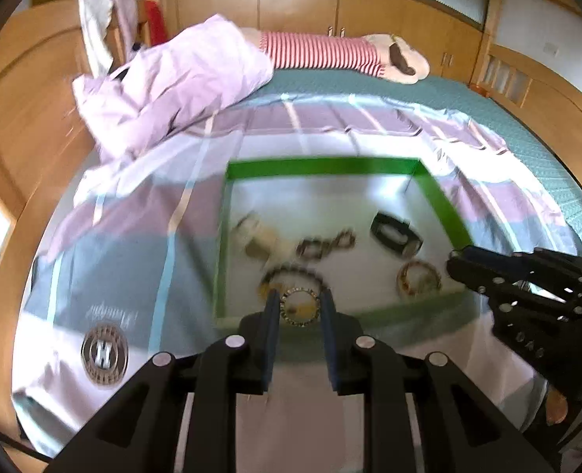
Which is the more faraway one, pixel (377, 279) or pixel (362, 409)? pixel (377, 279)
From the camera's point of view, which is nearer: pixel (474, 314) or pixel (288, 408)? pixel (288, 408)
Which of the two, pixel (251, 366) or pixel (449, 167), is further from the camera? pixel (449, 167)
Distance of pixel (449, 61) from the lens in m? Digits only. 0.982
